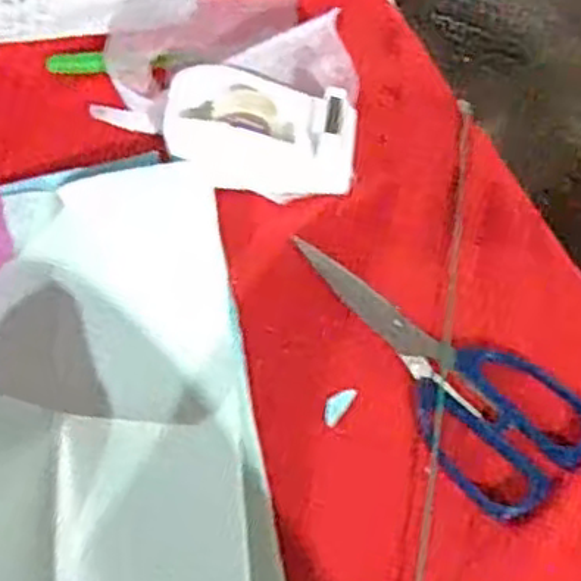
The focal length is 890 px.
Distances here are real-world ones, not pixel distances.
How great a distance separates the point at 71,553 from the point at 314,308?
17.0 centimetres

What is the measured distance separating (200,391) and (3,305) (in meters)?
0.12

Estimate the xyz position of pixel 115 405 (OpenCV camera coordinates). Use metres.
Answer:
(-0.087, 0.057, 0.445)

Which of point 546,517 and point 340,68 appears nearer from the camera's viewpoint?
point 546,517

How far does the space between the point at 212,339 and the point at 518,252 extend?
0.17 m

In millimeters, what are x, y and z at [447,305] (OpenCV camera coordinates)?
(83, 8, 472)

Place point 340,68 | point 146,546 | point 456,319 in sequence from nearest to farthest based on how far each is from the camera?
point 146,546
point 456,319
point 340,68

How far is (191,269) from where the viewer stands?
0.46 meters

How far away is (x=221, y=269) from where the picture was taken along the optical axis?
1.520ft

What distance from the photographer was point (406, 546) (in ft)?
1.36

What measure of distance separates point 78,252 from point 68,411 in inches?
3.29

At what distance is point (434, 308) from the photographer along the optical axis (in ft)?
1.55

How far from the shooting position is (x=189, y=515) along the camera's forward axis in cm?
41.2

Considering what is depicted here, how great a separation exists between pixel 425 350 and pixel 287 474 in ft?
0.31

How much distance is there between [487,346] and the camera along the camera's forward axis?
45.9cm

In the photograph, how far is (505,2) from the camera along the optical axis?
1.31 m

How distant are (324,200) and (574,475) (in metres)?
0.19

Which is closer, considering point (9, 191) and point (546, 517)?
point (546, 517)

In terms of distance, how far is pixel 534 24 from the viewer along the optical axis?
1293 mm

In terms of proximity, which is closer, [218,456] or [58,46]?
[218,456]

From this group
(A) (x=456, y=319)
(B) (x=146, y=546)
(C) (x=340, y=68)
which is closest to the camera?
(B) (x=146, y=546)

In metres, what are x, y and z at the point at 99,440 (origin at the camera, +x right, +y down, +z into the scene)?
(-0.093, 0.073, 0.438)

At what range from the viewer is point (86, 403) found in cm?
45.0
